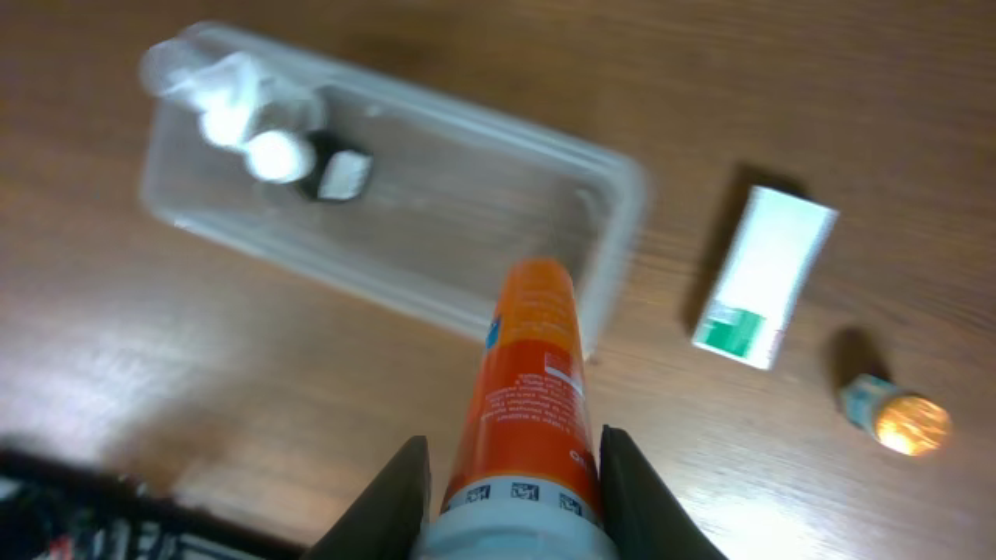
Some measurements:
1. Would the white cap located at column 277, row 150 need a longer hook than the orange tube to pull it in to the camera?
yes
2. Which has less clearance from the photo's top edge, the orange tube or the white cap located at column 277, row 150?
the white cap
3. Suppose you list the objects from nearest to farthest relative to the camera. Is the white cap located at column 277, row 150 listed earlier than the orange tube?
no
4. Rotate the picture 270 degrees clockwise. Does the orange tube end up above or below the white cap located at column 277, row 150?
above
5. If the robot exchanged the positions of the white cap located at column 277, row 150 and the orange tube, would the orange tube appear on the left or right of the white cap located at column 277, row 150?
left
